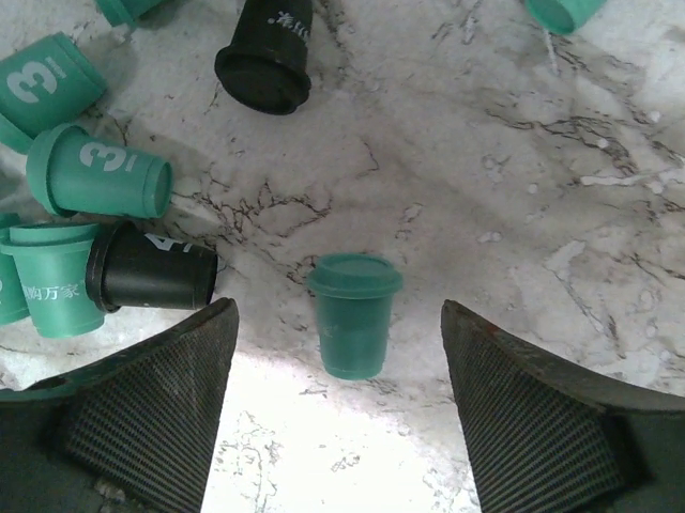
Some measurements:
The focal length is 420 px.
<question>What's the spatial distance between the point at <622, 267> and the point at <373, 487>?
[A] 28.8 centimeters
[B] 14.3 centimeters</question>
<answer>B</answer>
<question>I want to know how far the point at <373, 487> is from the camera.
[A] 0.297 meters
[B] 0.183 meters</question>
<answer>B</answer>
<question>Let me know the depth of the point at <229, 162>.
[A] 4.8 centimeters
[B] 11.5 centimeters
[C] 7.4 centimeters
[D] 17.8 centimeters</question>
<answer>D</answer>
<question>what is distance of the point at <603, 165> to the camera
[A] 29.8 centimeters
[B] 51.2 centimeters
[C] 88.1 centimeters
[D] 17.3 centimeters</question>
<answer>D</answer>
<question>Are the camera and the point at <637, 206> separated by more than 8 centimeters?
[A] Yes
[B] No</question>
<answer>A</answer>
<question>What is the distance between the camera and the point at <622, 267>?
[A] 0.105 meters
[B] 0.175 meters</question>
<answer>B</answer>
